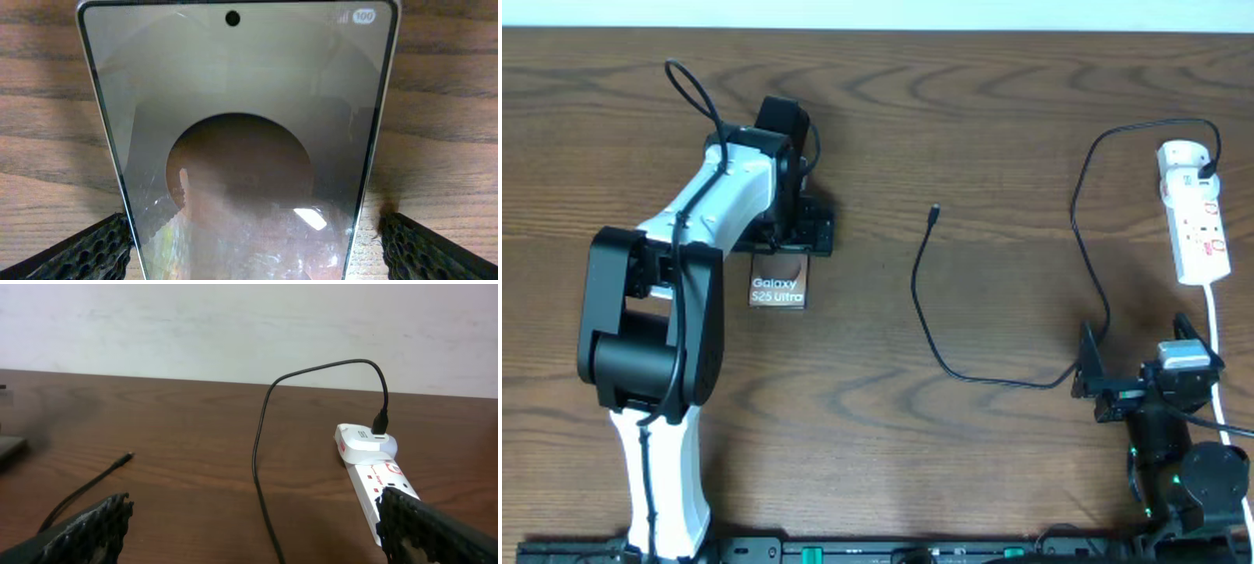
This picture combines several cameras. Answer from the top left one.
**Question:** Where does the phone seen at (236, 117) lie vertically with respect to the gripper's line of approach, according to the wrist camera, in cm? Positive means up.
**Answer:** 5

